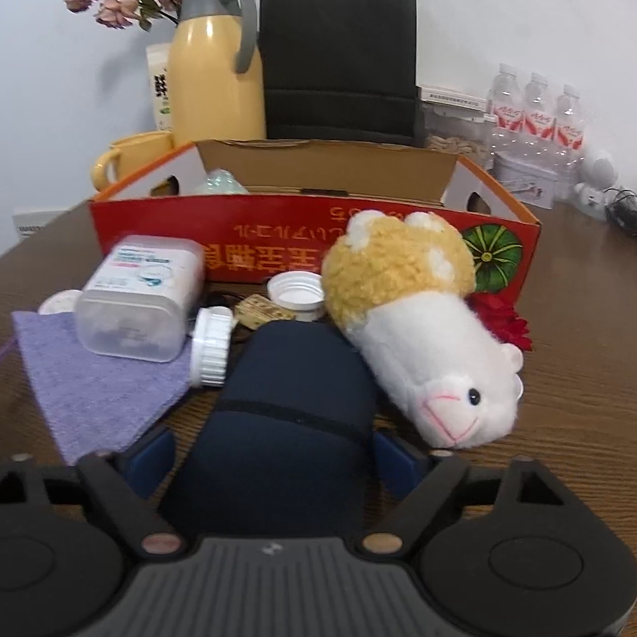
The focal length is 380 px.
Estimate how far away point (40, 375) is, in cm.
18.9
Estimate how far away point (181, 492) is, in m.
0.119
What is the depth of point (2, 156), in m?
0.877
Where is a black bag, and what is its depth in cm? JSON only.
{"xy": [338, 46], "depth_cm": 43.4}
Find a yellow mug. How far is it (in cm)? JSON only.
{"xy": [130, 153], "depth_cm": 45.2}
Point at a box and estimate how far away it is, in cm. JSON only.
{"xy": [338, 171], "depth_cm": 40.9}
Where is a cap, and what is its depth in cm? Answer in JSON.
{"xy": [214, 322], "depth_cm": 17.8}
